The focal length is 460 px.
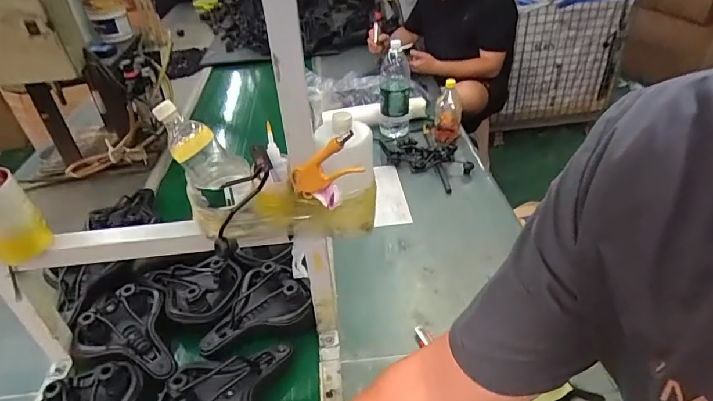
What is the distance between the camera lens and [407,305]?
1006 millimetres

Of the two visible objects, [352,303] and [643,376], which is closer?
[643,376]

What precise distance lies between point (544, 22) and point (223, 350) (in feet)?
7.66

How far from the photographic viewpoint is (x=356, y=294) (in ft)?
3.38

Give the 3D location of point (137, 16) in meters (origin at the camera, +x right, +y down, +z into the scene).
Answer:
(-0.881, -0.740, 1.834)

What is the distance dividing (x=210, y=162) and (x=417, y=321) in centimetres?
53.5

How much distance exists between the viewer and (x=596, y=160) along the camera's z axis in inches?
11.66

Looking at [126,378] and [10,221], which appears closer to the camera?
[10,221]

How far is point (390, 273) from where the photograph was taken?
1.09 meters

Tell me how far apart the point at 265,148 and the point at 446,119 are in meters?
0.92

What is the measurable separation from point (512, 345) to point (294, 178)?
44.5 cm

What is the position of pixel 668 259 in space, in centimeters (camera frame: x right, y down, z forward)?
(17.4, 3.3, 25.3)

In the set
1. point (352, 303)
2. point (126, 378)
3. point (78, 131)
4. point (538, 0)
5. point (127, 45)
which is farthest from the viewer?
point (538, 0)

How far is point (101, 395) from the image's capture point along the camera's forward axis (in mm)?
857

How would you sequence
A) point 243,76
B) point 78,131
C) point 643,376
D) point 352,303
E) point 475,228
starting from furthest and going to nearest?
point 243,76, point 78,131, point 475,228, point 352,303, point 643,376

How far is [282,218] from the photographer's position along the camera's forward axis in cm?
74.8

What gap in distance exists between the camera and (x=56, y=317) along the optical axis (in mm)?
905

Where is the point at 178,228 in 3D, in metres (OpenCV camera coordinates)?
(-0.309, 0.048, 0.791)

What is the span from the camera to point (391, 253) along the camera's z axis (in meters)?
1.15

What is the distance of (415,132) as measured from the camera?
1615 mm

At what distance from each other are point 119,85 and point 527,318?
1.51 m

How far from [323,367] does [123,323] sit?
0.43m

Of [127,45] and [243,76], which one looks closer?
[127,45]
